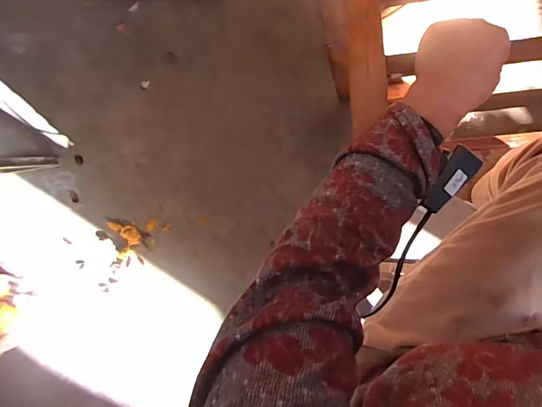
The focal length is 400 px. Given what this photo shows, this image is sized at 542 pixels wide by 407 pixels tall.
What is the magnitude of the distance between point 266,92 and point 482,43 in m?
0.619

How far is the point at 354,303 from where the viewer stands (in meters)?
0.302

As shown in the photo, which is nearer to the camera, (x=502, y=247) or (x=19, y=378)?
(x=502, y=247)

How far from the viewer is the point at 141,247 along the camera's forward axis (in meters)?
1.056

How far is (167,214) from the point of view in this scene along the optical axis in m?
1.005

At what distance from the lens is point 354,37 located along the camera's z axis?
0.407 meters

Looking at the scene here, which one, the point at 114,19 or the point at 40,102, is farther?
the point at 40,102

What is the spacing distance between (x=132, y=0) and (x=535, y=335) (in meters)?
1.017

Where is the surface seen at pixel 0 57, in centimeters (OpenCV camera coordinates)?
(-69.1, -38.3, 107.1)

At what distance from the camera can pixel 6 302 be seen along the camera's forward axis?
3.765ft

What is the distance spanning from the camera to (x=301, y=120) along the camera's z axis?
874 millimetres

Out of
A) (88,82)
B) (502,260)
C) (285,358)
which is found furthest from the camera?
(88,82)

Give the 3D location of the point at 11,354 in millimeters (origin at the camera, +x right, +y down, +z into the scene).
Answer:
(-664, 381, 1169)

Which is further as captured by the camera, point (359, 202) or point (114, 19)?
point (114, 19)

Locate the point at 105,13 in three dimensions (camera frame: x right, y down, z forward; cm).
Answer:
(-39.3, -46.3, 96.0)

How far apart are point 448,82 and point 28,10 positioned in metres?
1.102

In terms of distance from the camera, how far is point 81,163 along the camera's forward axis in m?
1.070

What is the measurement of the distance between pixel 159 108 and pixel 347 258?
2.583 feet

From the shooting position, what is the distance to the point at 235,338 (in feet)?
0.931

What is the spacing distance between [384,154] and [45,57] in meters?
1.035

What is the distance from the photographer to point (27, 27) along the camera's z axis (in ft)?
3.405

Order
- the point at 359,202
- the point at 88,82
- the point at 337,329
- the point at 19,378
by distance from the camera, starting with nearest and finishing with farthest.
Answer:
the point at 337,329, the point at 359,202, the point at 88,82, the point at 19,378

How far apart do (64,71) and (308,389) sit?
3.503 feet
